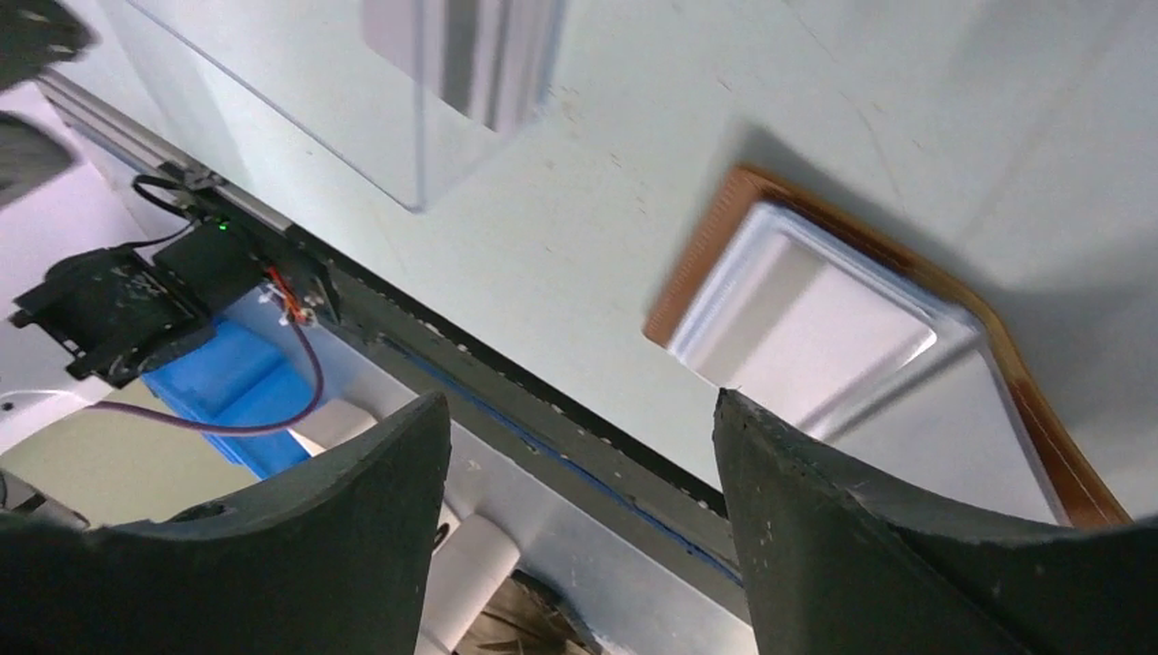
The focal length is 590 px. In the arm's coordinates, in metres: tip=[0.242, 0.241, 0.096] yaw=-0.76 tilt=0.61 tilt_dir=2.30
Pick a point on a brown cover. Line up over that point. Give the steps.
Brown cover: at (750, 187)
Where the gripper would land: (722, 233)
Error right in the picture ≈ 0.005 m
Error up in the picture ≈ 0.020 m
Picture right, in the arm's axes = (cos(yaw), sin(yaw)) = (cos(-0.76), sin(-0.76)) = (0.725, -0.689)
Picture up, in the arm's axes = (-sin(yaw), cos(yaw)) = (0.689, 0.725)
Move = error right × picture right + error up × picture up = 0.005 × (0.725, -0.689) + 0.020 × (0.689, 0.725) = (0.017, 0.011) m
Goal = tip + move = (0.242, 0.241) + (0.017, 0.011) = (0.259, 0.252) m
Distance to move = √(0.017² + 0.011²) = 0.02025 m
Lined up already (within 0.02 m)? 0.02025 ≥ 0.02, so no
